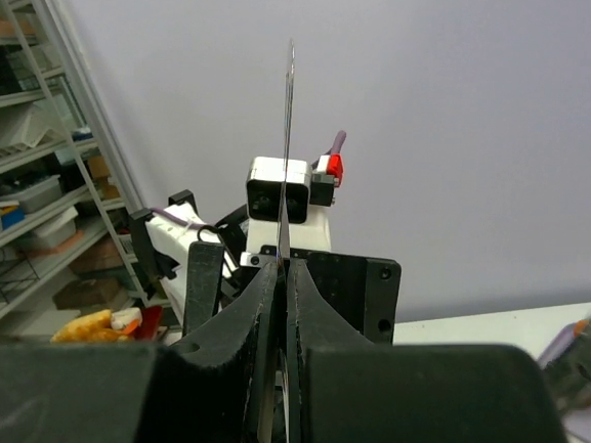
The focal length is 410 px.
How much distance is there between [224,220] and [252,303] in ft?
0.850

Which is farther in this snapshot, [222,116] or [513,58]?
[222,116]

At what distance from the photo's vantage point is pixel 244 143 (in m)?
0.758

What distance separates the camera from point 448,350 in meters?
0.033

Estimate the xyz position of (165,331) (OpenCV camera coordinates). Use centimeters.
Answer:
(-32.3, 27.5, 100.9)

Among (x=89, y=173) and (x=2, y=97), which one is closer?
(x=2, y=97)

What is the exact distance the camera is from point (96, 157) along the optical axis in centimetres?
237.3

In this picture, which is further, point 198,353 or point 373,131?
point 373,131

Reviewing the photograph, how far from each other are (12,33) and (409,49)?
2.389 m

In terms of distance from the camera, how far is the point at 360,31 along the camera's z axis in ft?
2.067

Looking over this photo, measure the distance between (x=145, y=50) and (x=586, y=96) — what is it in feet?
2.396

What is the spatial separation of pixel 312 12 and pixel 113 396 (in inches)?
27.18

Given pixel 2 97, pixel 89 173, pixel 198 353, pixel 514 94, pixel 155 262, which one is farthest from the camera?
pixel 89 173

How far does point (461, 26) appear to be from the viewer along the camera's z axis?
599 millimetres

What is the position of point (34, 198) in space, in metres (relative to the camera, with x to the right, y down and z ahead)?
(-1.414, -0.122, 2.184)

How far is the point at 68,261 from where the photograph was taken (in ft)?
7.582

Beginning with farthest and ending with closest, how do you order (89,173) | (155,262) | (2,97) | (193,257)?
(89,173), (2,97), (155,262), (193,257)

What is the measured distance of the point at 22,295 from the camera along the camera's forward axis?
198.0 centimetres

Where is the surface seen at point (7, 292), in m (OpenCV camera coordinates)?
(-1.427, 0.350, 2.004)

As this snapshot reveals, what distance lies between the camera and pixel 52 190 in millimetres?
2309

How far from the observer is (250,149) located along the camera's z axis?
2.499 feet

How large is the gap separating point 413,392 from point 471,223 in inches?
30.76

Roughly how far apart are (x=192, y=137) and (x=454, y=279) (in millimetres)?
588
